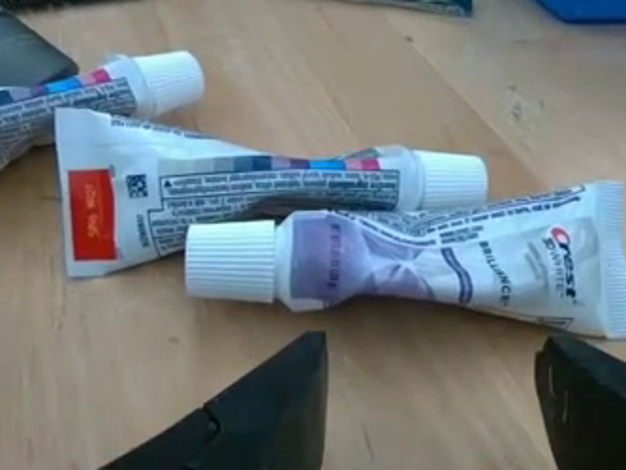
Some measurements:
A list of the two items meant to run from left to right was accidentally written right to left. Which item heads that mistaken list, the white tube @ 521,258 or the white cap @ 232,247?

the white tube

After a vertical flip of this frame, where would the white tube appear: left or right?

right

